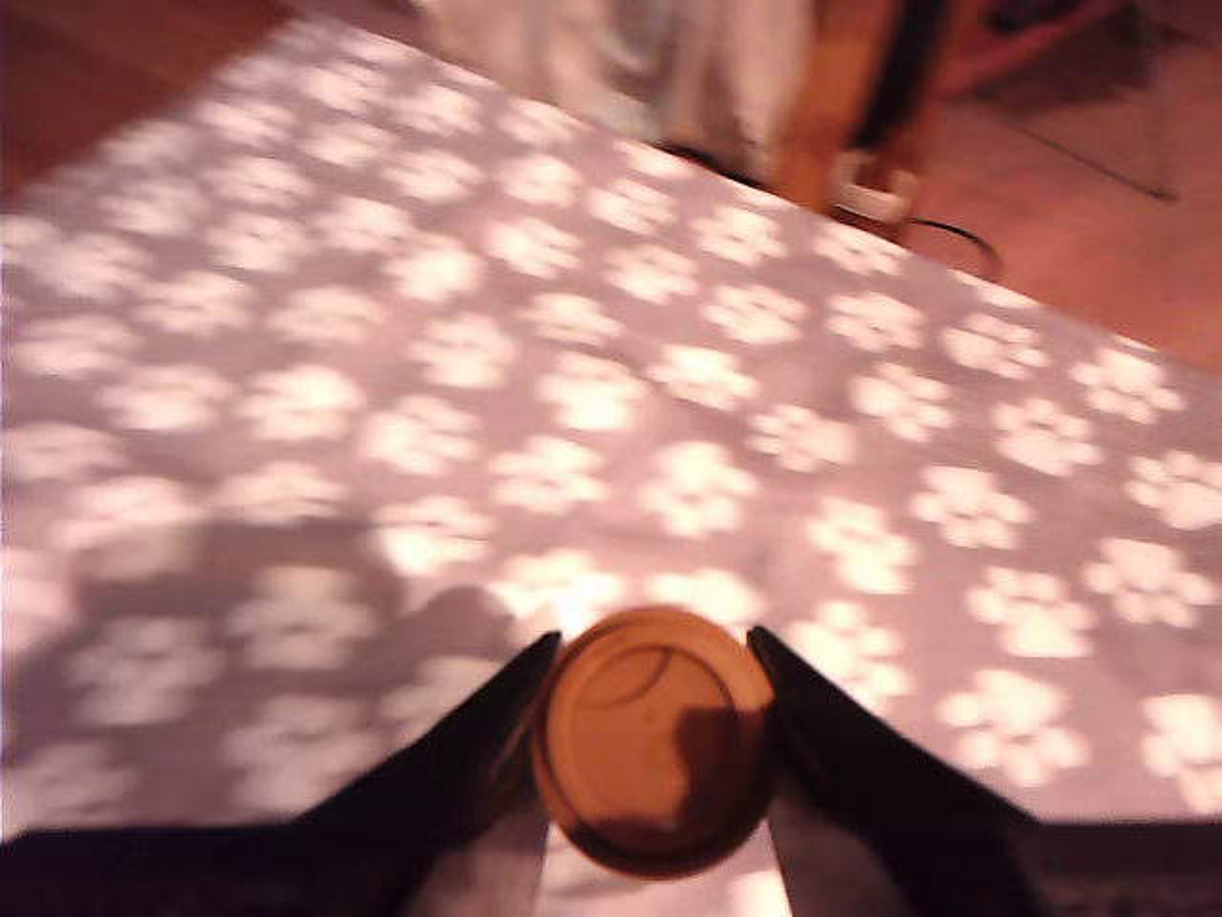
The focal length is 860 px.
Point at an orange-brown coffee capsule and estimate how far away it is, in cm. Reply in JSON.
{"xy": [652, 744], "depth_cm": 9.8}
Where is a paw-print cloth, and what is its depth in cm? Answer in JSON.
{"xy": [405, 373], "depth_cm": 30.1}
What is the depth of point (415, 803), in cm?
8.1
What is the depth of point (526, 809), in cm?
10.2
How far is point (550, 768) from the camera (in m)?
0.099
